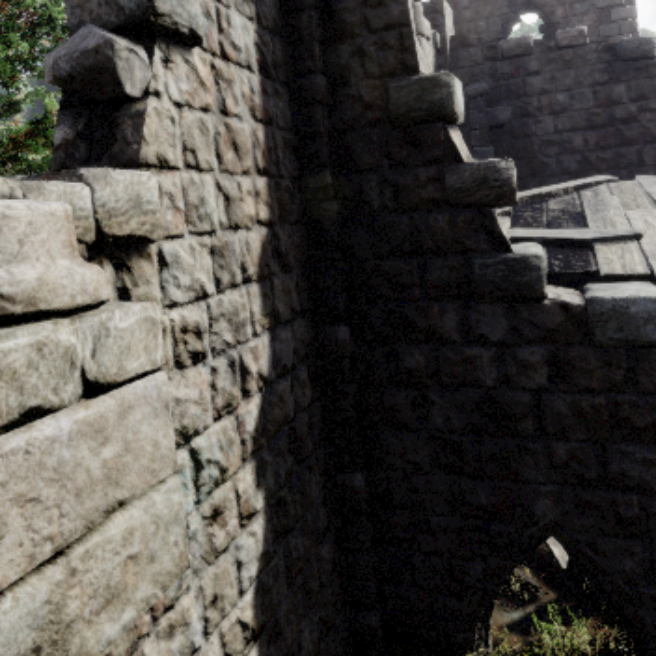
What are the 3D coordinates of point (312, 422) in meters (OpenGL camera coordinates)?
(-0.18, -0.95, -6.32)

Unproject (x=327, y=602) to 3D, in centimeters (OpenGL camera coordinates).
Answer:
(-3, -283, -659)

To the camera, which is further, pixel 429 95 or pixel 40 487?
pixel 429 95

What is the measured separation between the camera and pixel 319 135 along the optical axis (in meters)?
6.12

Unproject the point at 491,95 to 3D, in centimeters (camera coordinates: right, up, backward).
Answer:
(395, 564, -1419)

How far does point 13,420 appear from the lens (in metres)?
1.88

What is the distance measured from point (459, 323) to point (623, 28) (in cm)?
1637

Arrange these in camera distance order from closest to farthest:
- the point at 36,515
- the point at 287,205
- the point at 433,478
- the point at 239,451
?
the point at 36,515
the point at 239,451
the point at 287,205
the point at 433,478

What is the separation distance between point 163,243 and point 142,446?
183 cm

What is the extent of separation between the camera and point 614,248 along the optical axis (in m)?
7.17

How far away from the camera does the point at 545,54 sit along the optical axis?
44.7 ft

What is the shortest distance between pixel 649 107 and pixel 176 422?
1339cm

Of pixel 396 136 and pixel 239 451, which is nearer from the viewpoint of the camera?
pixel 239 451

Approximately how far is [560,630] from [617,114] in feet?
35.5

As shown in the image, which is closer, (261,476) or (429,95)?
(261,476)

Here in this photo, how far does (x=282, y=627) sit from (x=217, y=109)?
4.49 m

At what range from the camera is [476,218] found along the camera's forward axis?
604cm

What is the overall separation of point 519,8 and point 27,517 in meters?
20.8

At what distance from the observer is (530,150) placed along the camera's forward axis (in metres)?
14.2

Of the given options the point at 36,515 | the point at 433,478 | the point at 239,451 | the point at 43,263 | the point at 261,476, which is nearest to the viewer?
the point at 36,515

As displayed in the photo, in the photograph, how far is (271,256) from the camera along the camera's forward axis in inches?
216

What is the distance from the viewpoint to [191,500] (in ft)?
13.9

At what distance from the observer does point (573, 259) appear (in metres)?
7.17
